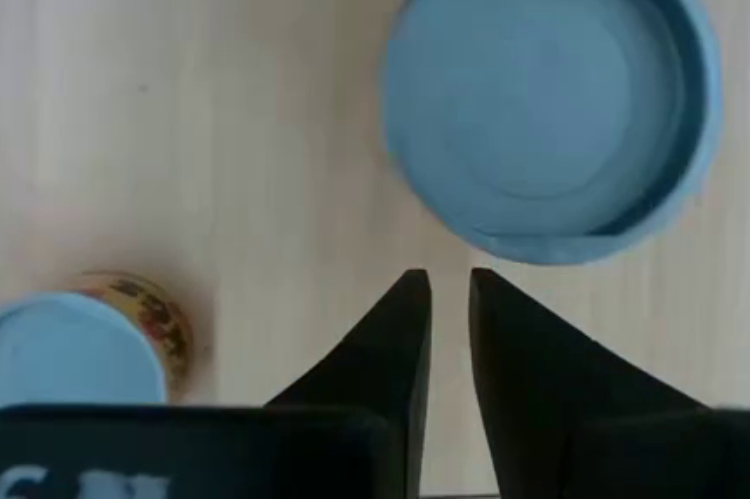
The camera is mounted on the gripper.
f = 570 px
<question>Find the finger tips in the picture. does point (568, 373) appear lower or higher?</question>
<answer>lower</answer>
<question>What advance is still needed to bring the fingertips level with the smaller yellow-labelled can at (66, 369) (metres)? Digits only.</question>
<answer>0.050</answer>
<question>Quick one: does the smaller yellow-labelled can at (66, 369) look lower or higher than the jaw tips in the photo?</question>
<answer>lower</answer>
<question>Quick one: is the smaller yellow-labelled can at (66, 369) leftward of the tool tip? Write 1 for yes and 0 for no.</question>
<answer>1</answer>
